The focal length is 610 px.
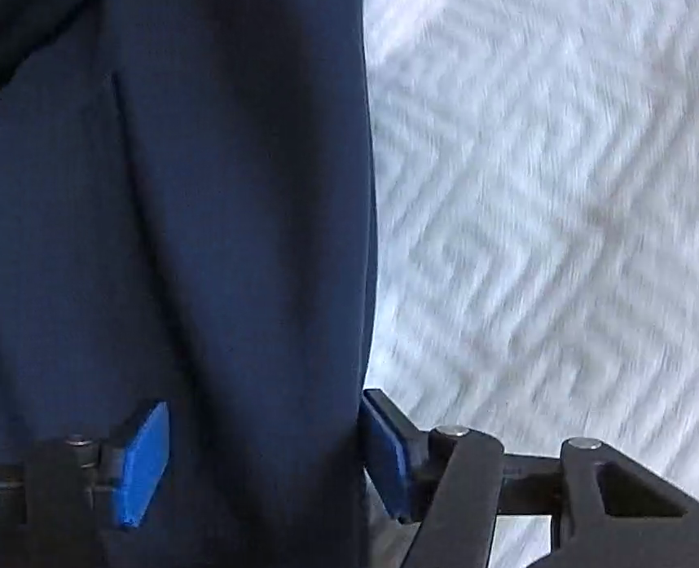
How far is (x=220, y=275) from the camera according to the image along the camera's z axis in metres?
0.16

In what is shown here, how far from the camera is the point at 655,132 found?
0.15 m

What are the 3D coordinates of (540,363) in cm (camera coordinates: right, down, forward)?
(4.7, 2.0, 14.4)

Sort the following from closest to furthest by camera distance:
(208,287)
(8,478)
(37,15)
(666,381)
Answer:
1. (8,478)
2. (666,381)
3. (208,287)
4. (37,15)

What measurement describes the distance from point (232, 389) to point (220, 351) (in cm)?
1.1

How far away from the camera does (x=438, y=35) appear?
0.602ft

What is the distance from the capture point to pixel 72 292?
0.607 ft

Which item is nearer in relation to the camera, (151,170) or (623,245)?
(623,245)

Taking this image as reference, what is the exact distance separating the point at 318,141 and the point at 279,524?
0.10 m

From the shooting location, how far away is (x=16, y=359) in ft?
0.61

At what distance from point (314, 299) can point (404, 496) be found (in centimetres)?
5.6

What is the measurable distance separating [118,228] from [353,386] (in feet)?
0.32

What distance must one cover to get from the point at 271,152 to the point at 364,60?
0.172 feet

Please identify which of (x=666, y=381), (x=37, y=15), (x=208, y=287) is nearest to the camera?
(x=666, y=381)

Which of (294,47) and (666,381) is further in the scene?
(294,47)

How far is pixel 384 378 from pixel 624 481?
82mm

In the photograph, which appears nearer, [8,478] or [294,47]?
[8,478]

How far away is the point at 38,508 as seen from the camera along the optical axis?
6.9 centimetres

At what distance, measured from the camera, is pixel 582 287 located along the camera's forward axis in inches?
5.70

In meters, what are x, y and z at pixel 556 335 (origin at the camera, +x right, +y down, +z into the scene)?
(0.051, 0.013, 0.144)

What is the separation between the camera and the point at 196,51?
0.20m

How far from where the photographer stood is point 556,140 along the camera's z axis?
0.15m

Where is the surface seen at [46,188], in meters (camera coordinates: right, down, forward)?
(-0.127, -0.040, 0.232)
